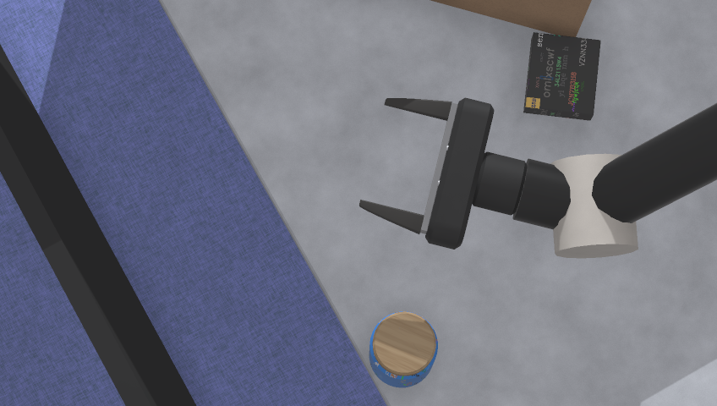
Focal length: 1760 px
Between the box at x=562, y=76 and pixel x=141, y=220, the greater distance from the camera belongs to pixel x=141, y=220.
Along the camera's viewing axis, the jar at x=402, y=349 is 1.67 meters out.
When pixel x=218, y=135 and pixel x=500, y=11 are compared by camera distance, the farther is pixel x=218, y=135.
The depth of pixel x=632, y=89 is 1.84 meters.
